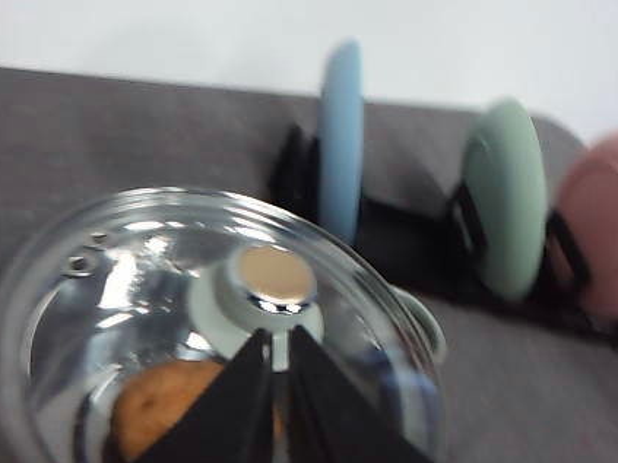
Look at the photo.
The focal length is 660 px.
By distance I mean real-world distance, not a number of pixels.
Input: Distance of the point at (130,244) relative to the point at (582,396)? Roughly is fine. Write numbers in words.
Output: Eighteen inches
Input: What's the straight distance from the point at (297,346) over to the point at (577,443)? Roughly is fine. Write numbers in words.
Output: Twenty-two inches
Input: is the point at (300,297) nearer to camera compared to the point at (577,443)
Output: Yes
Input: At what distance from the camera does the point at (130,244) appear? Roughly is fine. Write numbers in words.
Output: Sixteen inches
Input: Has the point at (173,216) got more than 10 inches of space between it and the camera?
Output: Yes
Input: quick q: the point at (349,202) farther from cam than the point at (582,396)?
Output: No
